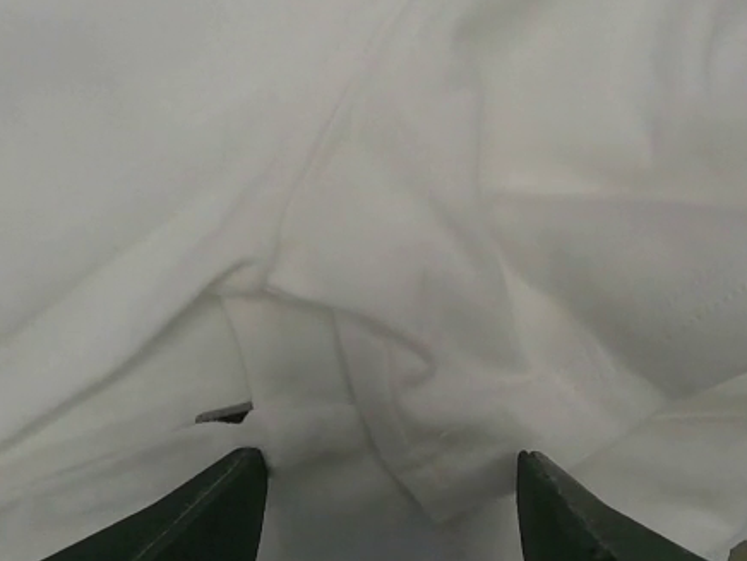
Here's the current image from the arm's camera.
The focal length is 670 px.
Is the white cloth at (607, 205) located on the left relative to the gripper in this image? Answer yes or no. no
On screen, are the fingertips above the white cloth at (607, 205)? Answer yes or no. no
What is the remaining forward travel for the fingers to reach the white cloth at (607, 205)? 2.3 in
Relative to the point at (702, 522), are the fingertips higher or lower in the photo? higher
